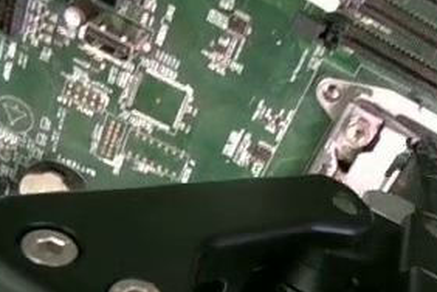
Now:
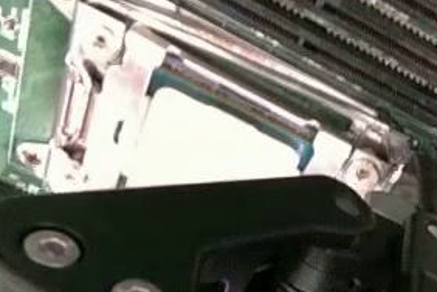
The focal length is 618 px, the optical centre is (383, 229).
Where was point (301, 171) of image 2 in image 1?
out of view
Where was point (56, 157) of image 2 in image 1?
hidden
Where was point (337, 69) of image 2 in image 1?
out of view
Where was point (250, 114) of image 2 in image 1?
out of view
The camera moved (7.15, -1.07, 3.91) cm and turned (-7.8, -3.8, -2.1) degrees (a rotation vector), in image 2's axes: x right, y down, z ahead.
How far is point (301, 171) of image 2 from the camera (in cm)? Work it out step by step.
Same point in image 1: out of view, so can't triangulate
Depth ≈ 15.9 cm
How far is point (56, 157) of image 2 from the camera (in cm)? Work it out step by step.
Same point in image 1: hidden, so can't triangulate
Depth ≈ 16.7 cm
